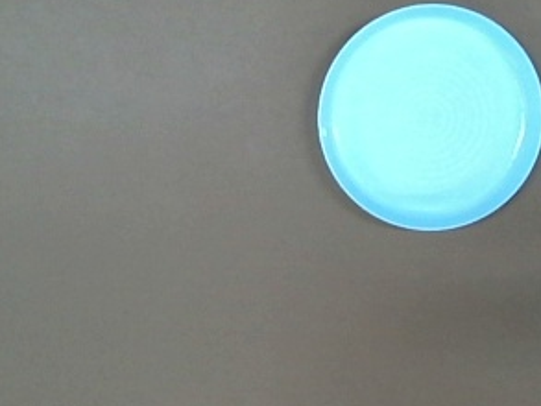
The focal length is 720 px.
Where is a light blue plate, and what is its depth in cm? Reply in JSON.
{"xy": [432, 98], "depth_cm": 60.1}
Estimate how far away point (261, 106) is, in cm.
60.9
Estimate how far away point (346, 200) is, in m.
0.616
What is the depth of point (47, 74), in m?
0.609
